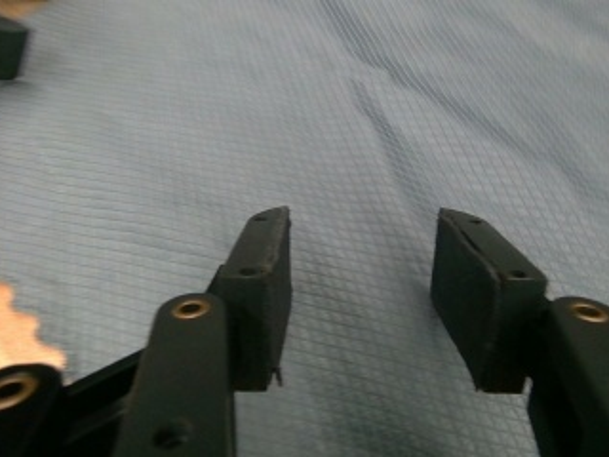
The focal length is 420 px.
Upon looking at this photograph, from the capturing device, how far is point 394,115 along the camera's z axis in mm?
140

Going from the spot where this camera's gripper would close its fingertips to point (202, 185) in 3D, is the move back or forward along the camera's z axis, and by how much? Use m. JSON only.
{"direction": "forward", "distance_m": 0.020}

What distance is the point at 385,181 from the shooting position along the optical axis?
5.00 inches

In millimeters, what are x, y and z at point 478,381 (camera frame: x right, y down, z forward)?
(31, 27, 72)

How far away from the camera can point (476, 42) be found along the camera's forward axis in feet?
0.514

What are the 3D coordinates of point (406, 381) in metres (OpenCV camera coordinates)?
(0.025, 0.038, 0.101)

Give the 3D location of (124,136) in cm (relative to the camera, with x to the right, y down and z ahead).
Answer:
(-6.1, -3.1, 14.4)

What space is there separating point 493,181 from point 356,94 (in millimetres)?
56

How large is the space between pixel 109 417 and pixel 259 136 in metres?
0.098

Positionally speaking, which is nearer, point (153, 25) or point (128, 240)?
point (128, 240)

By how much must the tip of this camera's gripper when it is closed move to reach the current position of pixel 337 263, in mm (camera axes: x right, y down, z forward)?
(-6, 3, 5)

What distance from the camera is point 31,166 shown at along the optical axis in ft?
0.459

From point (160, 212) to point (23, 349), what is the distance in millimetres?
50

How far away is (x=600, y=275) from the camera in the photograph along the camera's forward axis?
0.110m

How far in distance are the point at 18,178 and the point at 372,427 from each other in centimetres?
13.2

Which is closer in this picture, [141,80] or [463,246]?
[463,246]

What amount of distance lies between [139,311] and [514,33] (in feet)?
0.551

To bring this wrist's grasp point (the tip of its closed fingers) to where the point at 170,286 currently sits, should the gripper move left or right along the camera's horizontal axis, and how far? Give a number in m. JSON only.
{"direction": "left", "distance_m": 0.052}

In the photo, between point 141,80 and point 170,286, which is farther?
point 141,80

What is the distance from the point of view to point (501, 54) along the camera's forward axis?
0.153 meters

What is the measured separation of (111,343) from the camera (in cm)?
11.1

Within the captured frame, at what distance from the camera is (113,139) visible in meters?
0.143

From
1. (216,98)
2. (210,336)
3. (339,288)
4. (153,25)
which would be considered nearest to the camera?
(210,336)

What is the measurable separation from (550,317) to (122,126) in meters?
0.140

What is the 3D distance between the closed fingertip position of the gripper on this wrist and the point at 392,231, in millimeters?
15

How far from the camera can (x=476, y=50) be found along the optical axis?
6.09 inches

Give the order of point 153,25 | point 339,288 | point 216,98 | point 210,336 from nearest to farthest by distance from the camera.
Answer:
point 210,336
point 339,288
point 216,98
point 153,25
